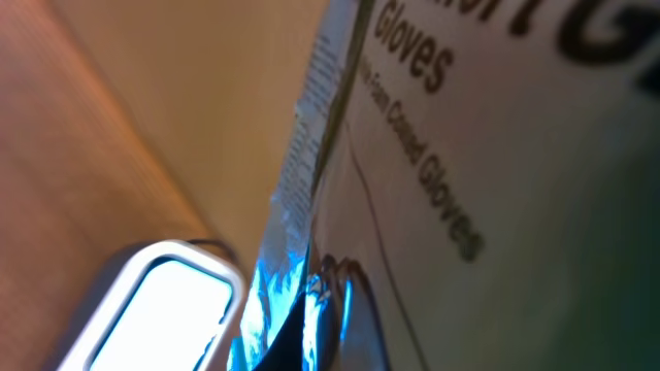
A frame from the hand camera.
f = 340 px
Prompt: Is the spot at pixel (x=55, y=299) nearer to the camera than the spot at pixel (x=133, y=162), or the other way round?
Response: the spot at pixel (x=55, y=299)

Prompt: How far is the spot at pixel (x=74, y=313) from me, looking through this camera? Round it.
Response: about 9 inches

Prompt: In this image, is the spot at pixel (x=146, y=27) over 20 inches away from the camera?
Response: no

Prompt: Has the spot at pixel (x=263, y=214) got more than 6.4 inches of space between it and the camera?
Response: yes

Prompt: The spot at pixel (x=122, y=103) — depth? Round it.
Response: about 12 inches

Prompt: Please report the distance between the lens and the spot at pixel (x=51, y=102). Round it.
Response: about 10 inches

